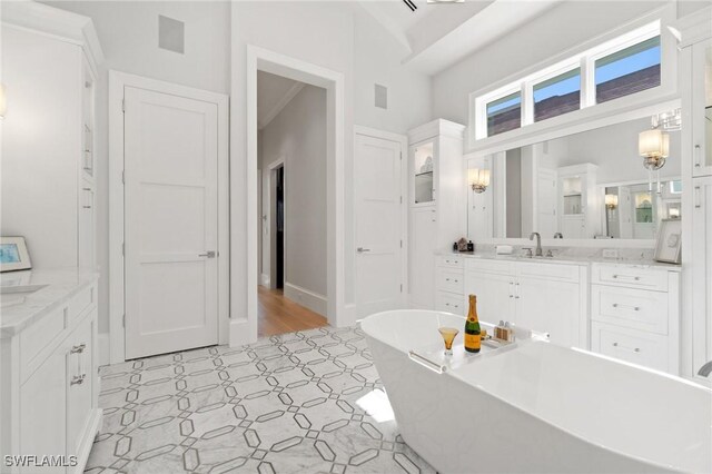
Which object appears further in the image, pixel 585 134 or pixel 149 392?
pixel 585 134

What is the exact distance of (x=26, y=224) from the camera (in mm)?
2029

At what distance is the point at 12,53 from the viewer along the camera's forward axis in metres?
2.03

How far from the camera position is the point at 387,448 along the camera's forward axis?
1.67 metres

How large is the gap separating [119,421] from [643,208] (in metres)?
4.16

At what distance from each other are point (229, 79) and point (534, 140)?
10.8 feet

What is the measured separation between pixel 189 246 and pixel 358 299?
206 centimetres

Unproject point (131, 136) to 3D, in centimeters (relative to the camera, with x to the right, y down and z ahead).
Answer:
(-195, -87, 281)

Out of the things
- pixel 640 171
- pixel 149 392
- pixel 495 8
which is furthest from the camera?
pixel 495 8

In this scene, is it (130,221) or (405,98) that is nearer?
(130,221)

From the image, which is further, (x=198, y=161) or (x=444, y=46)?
(x=444, y=46)

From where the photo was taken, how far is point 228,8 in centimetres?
323

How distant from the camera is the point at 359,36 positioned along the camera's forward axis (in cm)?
420

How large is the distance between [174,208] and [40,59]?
1303mm

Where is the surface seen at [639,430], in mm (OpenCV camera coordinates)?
(1088, 742, 1243)

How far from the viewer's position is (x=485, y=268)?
3518 mm

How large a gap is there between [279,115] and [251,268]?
359 centimetres

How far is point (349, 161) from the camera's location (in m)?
3.96

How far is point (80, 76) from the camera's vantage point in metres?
2.19

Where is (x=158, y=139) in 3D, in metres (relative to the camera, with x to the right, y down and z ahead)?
(-1.78, -0.88, 2.91)

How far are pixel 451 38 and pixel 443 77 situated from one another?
2.47ft

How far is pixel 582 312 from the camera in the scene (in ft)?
8.84

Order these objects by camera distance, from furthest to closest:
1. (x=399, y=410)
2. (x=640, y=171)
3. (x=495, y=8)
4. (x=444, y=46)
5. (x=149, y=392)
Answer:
(x=444, y=46) > (x=495, y=8) > (x=640, y=171) > (x=149, y=392) > (x=399, y=410)
